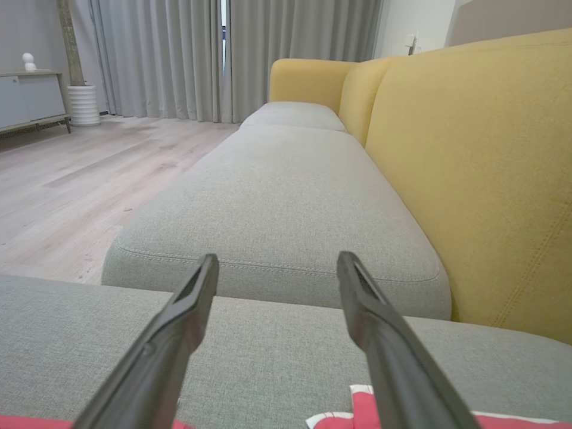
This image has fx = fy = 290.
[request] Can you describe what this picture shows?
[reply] Two dark gripper fingers reach over a sofa with grey seat cushions and a yellow back, in a room with a light wood-look floor, grey curtains and a white pot by a low cabinet.
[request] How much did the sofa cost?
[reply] I can't tell the sofa's price from this photo.
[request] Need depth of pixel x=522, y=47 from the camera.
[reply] 0.47 m
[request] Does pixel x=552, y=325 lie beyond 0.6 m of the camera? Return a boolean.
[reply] false
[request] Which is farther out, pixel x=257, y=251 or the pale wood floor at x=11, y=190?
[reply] the pale wood floor at x=11, y=190
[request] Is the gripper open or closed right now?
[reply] The gripper is open, with a clear gap between its two fingers.
